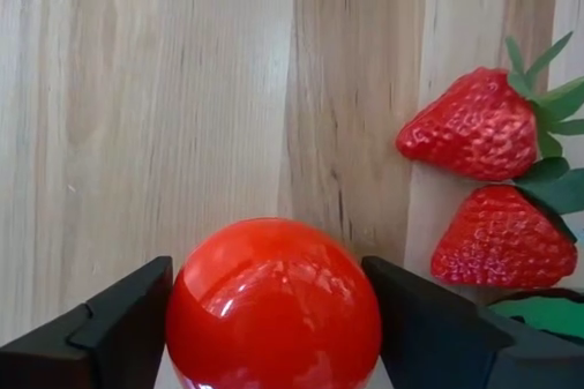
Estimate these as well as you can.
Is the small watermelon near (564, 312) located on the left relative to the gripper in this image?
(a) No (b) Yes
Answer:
(a)
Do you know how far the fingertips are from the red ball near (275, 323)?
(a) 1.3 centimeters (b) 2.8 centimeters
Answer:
(b)
